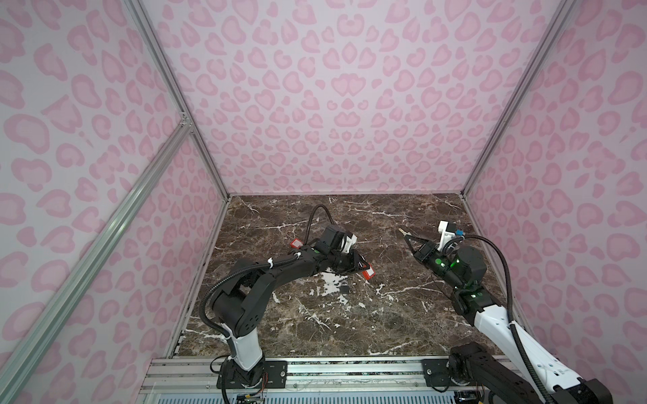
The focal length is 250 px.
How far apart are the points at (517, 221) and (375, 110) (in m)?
0.676
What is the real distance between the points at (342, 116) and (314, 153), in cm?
20.0
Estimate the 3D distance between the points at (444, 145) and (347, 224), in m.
0.533
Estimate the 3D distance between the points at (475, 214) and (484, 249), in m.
0.223
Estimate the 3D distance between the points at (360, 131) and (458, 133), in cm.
39.9
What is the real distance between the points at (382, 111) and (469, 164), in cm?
49.5
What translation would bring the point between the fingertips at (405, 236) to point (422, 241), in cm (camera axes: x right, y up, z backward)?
3.4, -1.1, 4.4
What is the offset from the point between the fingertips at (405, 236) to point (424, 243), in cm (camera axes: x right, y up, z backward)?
3.8, -1.6, 4.8
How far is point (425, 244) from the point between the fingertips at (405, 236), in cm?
7.0
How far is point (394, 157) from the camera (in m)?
1.115
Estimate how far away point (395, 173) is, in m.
1.185
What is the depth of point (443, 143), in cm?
106.1
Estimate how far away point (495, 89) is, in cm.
89.2
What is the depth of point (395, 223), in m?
1.117
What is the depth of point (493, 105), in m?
0.937
